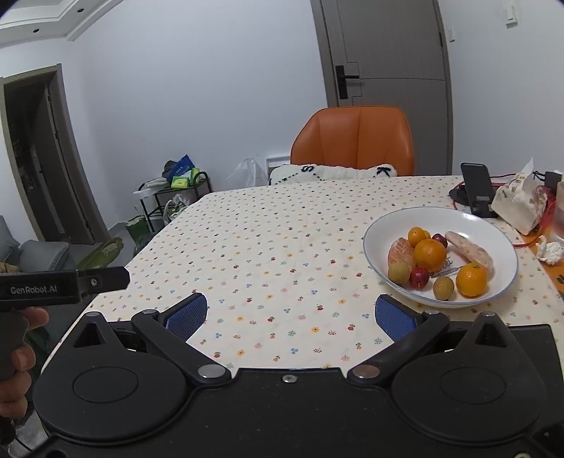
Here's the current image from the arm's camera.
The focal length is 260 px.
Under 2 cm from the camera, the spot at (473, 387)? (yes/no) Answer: no
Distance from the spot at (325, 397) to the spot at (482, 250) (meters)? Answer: 0.323
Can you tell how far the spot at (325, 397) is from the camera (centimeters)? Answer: 4.8
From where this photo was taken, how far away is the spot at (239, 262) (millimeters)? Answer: 390
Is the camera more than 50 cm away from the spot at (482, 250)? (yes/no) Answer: no
